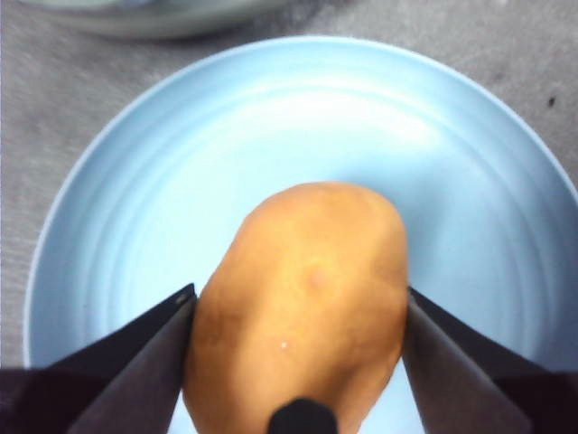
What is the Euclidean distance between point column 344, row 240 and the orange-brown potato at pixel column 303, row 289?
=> The distance is about 1.9 centimetres.
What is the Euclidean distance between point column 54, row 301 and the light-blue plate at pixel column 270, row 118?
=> The distance is about 11.1 centimetres.
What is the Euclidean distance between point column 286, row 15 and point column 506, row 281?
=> The distance is about 15.2 centimetres.
